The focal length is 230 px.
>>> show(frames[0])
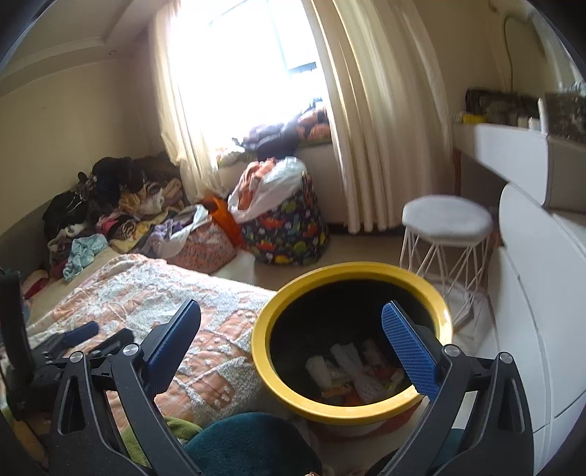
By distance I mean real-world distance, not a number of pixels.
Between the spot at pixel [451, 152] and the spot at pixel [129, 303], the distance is 148.5 centimeters.
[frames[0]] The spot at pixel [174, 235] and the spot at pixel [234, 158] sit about 78.3 centimeters from each other.
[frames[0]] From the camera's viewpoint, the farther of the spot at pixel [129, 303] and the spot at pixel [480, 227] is the spot at pixel [480, 227].
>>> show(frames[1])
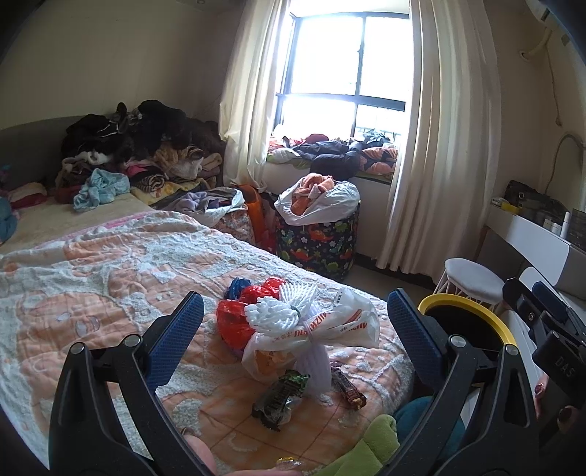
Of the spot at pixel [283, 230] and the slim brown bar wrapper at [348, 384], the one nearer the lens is the slim brown bar wrapper at [348, 384].
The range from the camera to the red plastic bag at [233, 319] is 26.1 centimeters.
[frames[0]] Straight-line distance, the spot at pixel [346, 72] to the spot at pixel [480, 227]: 97.7 centimeters.
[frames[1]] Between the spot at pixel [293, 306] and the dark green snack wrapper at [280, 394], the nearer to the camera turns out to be the dark green snack wrapper at [280, 394].
